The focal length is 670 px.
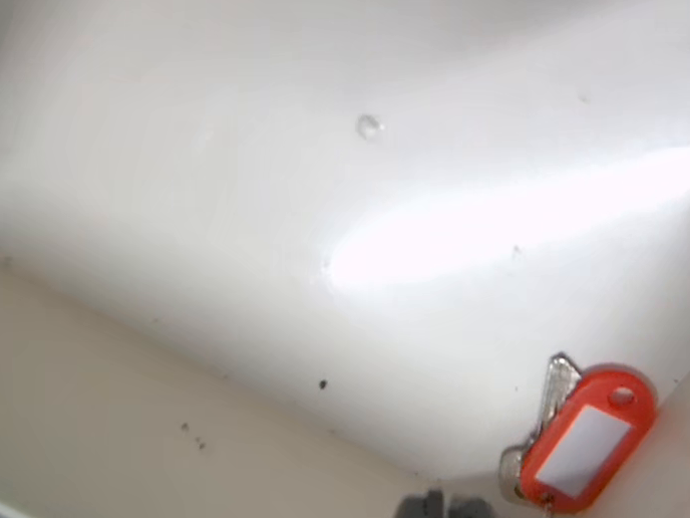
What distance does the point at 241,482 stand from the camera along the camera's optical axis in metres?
0.199

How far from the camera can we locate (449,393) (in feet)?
0.636

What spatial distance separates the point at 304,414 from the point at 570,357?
0.082 m

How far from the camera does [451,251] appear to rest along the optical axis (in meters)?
0.168

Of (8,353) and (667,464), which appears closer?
(667,464)

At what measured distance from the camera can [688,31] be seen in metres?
0.121

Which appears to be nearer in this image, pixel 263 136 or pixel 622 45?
pixel 622 45

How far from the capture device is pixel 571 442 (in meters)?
0.183

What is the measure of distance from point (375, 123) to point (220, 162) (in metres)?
0.043

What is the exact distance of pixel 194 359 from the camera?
21.7 cm

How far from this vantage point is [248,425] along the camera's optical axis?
0.210 meters

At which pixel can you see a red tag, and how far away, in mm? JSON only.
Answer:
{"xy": [586, 440], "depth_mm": 182}

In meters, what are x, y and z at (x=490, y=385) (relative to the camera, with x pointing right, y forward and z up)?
(0.041, 0.188, -0.032)

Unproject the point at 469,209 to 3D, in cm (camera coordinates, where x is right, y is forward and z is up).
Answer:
(3.1, 16.0, 1.1)

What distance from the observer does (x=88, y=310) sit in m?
0.218

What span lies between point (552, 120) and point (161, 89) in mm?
94

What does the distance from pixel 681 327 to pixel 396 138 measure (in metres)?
0.082

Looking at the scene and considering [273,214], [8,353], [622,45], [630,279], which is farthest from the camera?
[8,353]
